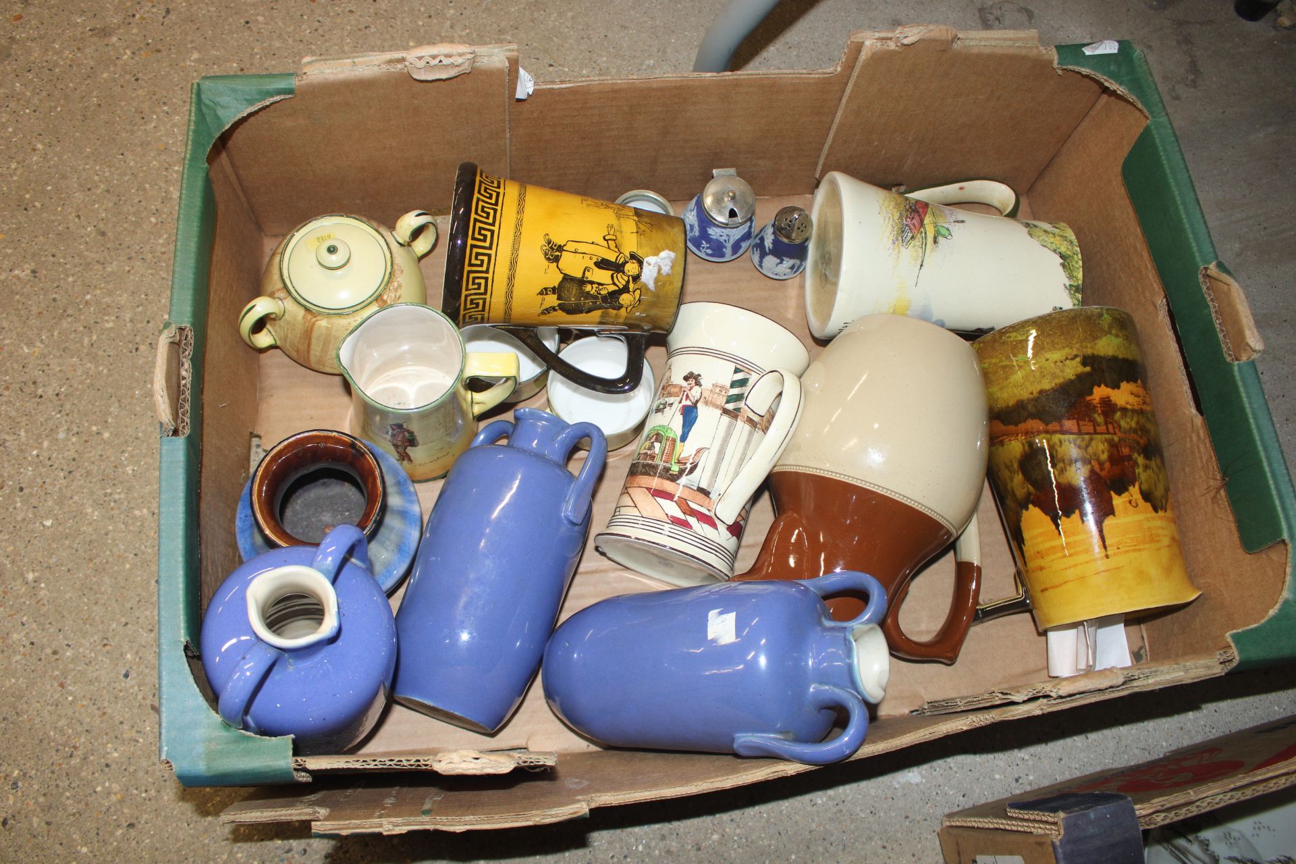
Input: Quick check: width of the yellow landscape vase at <1080, 468> (centimeters)?
Output: 9.7
Input: Need to know how long the mug with painted figure at <707, 443> is before moving on. I need it in centimeters.
Output: 16.1
Input: Tell me the distance between the yellow mug with greek key pattern at <561, 268> and the blue two-handled vase at <722, 670>. I need it in centimeters.
Output: 23.9
